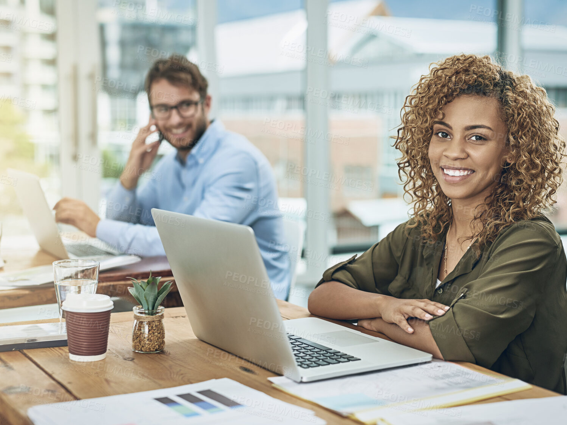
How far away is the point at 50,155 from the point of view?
357 centimetres

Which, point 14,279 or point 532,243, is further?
point 14,279

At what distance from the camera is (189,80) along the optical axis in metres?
2.56

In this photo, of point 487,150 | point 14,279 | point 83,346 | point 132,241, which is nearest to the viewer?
point 83,346

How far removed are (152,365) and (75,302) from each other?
0.17 meters

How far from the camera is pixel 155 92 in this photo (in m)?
2.58

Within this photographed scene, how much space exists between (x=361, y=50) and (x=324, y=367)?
3.51 meters

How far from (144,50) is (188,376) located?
301 cm

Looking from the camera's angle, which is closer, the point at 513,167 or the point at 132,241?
the point at 513,167

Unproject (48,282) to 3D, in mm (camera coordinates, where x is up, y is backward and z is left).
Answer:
(-186, -1721, 618)

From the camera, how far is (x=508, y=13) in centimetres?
471

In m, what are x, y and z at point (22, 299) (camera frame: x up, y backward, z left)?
(-0.22, -1.65, 0.66)

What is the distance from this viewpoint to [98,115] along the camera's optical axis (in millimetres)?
3642

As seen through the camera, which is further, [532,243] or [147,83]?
[147,83]

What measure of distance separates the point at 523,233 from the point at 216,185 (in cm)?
127

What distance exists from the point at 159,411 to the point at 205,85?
1.95 meters

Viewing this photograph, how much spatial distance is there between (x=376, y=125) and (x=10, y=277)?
3019mm

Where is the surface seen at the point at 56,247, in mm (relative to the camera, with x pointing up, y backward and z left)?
(-112, -2095, 727)

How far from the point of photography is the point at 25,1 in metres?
3.42

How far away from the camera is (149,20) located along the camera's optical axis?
3718mm

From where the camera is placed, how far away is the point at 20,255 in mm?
2197

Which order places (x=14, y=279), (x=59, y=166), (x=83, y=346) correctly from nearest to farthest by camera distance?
(x=83, y=346), (x=14, y=279), (x=59, y=166)

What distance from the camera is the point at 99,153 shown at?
12.0 feet
